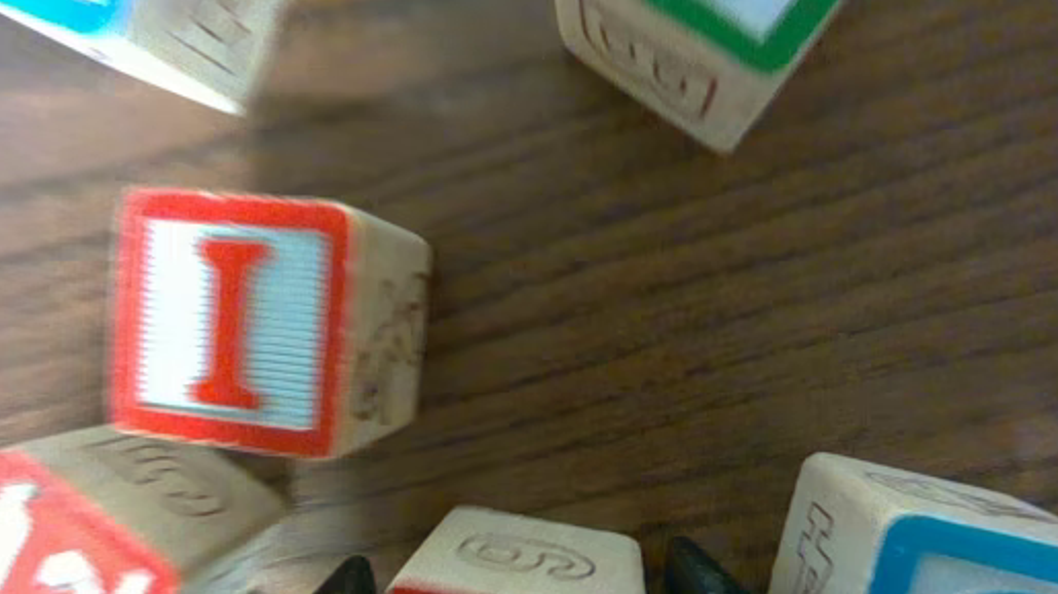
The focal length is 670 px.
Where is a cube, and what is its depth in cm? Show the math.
Location: (270, 284)
Edges: (258, 451), (279, 199)
Size in pixels = √((279 - 258)² + (451 - 199)²) = 253 px
Actual size ≈ 2.9 cm
Distance = focal length · actual size / size in pixels = 670 · 2.9 / 253 = 7.7 cm
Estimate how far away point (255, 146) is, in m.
0.108
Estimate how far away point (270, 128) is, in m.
0.107
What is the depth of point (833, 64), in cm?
9.3
